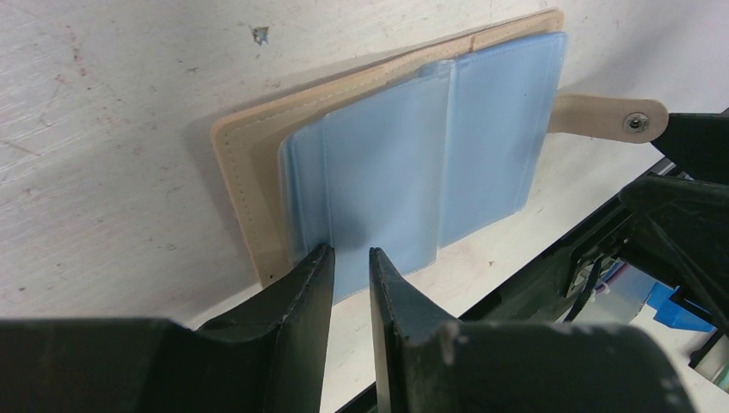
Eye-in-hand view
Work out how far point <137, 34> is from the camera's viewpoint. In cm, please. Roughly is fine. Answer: It's 8 cm away.
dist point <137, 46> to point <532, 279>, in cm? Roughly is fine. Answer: ~33 cm
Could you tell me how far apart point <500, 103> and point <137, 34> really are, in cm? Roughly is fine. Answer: roughly 13 cm
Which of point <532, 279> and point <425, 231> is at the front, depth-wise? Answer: Point <425, 231>, it seems.
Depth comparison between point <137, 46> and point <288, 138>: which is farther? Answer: Farther: point <288, 138>
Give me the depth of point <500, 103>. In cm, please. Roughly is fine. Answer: It's about 16 cm away.
